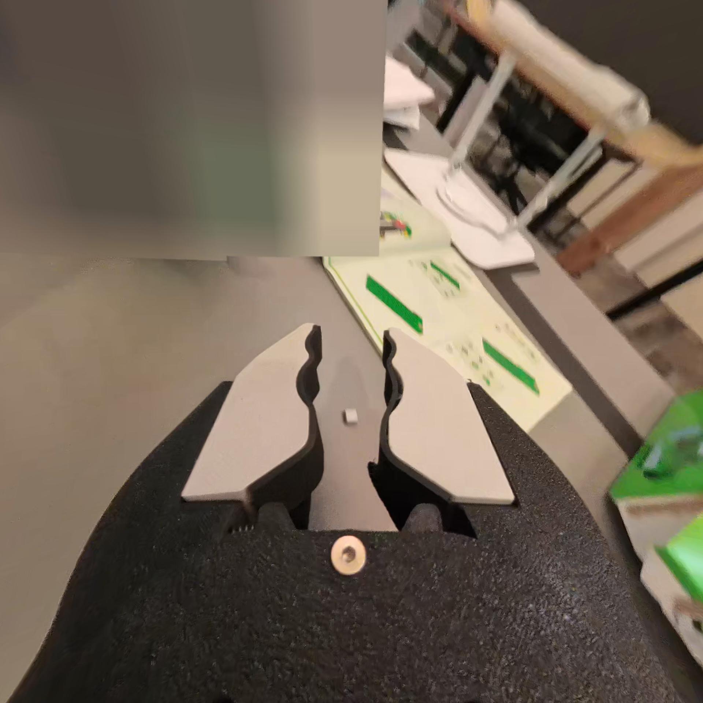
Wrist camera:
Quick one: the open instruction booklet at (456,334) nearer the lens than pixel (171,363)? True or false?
false

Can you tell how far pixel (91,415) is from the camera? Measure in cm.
13.8 cm

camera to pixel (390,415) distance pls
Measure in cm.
8.1 cm

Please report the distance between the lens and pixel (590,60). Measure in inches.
10.5 in

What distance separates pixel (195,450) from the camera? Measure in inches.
2.8 in

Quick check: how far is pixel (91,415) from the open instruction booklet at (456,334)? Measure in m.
0.257 m

